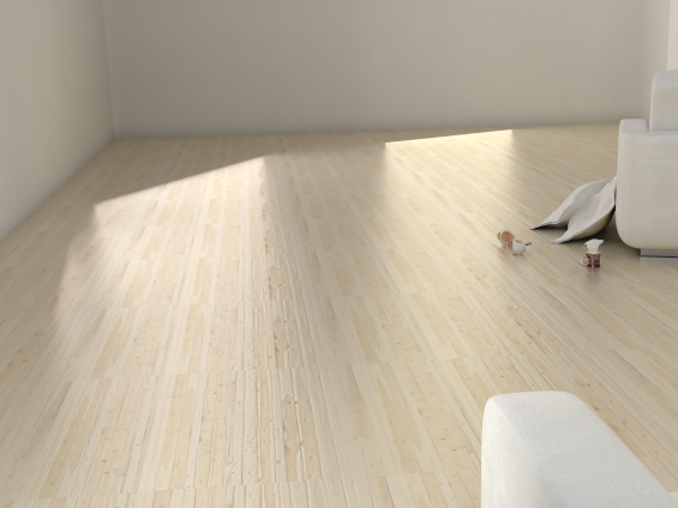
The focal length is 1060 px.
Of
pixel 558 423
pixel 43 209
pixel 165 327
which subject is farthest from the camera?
pixel 43 209

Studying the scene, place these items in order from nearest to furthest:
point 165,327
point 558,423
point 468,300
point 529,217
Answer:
point 558,423
point 165,327
point 468,300
point 529,217

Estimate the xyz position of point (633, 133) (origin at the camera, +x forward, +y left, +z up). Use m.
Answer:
(4.78, -1.32, 0.54)

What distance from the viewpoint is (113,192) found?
24.1 feet

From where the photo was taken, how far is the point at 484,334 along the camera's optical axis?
12.4 feet

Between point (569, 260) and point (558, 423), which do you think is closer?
point (558, 423)

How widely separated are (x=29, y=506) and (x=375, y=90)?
8800 millimetres

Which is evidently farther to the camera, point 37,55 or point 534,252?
point 37,55

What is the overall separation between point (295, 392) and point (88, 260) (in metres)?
2.27

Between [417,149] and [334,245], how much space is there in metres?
4.08

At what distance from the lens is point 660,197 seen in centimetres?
476

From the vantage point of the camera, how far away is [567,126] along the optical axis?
10.9 m

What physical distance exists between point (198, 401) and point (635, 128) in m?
2.73

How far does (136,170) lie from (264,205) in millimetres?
2107

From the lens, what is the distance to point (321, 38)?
35.4ft

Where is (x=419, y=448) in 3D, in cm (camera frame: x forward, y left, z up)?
(278, -21, -52)

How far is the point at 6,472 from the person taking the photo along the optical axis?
272 cm

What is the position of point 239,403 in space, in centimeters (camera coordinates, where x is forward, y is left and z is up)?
(317, 30, -45)

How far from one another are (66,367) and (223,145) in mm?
6560

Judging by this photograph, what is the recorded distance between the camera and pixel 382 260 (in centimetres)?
502

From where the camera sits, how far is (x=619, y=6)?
10990mm

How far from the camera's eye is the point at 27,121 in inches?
261

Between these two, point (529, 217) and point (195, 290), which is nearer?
point (195, 290)
